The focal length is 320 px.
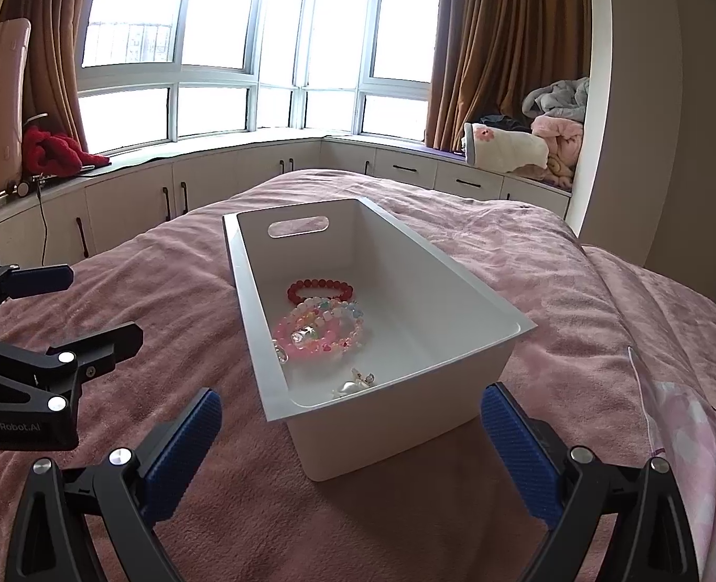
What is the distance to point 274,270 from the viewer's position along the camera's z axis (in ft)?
1.333

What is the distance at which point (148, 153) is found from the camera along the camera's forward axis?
103.2 cm

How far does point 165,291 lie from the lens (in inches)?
13.96

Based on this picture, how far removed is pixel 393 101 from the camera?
2.083m

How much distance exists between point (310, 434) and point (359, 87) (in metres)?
2.503

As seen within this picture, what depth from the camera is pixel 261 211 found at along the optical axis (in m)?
0.365

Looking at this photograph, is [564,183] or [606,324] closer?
[606,324]

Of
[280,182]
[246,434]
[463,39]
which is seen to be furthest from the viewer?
[463,39]

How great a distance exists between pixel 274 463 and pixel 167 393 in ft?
0.389

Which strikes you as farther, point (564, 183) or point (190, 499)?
point (564, 183)

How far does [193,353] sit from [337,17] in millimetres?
2749

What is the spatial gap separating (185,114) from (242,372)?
188.6 cm

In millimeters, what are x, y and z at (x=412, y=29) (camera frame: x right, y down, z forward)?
(400, -1887, 1732)

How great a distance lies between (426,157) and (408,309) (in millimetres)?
1483

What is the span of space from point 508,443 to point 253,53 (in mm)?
2429

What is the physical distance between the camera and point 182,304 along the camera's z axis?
1.118 feet

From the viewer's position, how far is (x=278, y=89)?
2.117 meters

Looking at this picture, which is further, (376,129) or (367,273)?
(376,129)

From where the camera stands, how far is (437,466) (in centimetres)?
20.5

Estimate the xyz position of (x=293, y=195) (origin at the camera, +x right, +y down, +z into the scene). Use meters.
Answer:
(-0.143, -0.214, 0.692)

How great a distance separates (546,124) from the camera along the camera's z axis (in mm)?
1292

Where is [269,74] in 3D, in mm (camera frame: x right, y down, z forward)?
(-655, -1618, 1943)

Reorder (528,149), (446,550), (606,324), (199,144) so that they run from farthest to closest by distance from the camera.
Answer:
(528,149)
(199,144)
(606,324)
(446,550)
